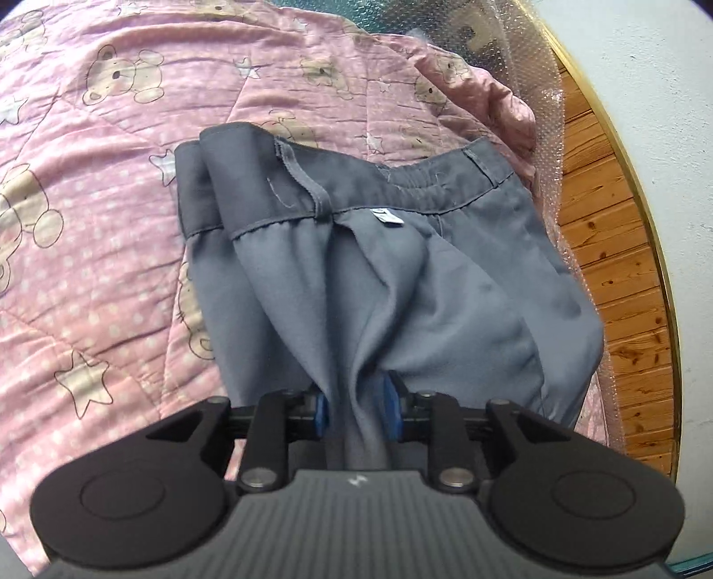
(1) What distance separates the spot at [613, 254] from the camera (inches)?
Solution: about 19.8 inches
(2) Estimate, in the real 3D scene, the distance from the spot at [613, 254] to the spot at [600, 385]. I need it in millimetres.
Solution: about 295 millimetres
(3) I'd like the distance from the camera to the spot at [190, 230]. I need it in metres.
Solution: about 0.149 metres
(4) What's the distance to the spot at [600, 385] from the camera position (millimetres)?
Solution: about 588 millimetres
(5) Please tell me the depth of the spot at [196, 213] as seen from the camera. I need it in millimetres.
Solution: about 151 millimetres
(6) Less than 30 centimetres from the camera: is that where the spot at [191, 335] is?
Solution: yes
